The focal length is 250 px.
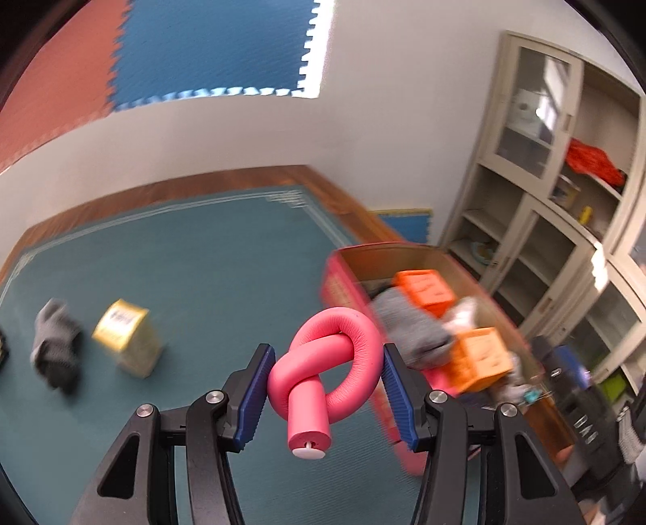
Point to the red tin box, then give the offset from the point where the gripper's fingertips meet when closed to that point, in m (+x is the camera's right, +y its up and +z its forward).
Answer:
(343, 282), offset (0.017, 0.036, 0.118)

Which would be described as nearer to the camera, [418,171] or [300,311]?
[300,311]

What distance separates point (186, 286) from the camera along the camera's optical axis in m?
0.28

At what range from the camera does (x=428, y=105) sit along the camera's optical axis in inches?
29.04

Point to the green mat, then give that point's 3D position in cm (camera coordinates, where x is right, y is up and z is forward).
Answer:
(201,250), at (-18.5, 4.9, 33.5)

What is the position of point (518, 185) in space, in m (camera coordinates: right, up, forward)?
(0.933, 0.482, 0.873)

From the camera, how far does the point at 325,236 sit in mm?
411

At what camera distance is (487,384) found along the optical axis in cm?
20.7

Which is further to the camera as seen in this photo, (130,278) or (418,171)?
(418,171)

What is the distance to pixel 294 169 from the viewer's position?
2.227ft

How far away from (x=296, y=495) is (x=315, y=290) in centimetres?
23.2

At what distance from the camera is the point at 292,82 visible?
529mm

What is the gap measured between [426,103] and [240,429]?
1.09m

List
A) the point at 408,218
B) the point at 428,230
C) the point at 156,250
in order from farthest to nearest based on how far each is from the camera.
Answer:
1. the point at 428,230
2. the point at 408,218
3. the point at 156,250

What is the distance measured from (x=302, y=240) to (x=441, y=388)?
292 millimetres

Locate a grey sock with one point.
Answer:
[55, 343]

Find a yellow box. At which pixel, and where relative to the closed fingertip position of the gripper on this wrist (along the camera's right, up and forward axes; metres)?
(127, 337), offset (-0.168, -0.010, 0.026)

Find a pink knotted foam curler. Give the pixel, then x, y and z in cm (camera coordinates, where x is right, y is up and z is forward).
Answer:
[327,363], at (0.0, -3.5, 10.6)

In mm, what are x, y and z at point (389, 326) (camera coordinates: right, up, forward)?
(60, -40, 228)

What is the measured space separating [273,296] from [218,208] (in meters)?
0.26

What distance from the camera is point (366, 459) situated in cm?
17.0

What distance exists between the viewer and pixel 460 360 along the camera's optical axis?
20.9 cm
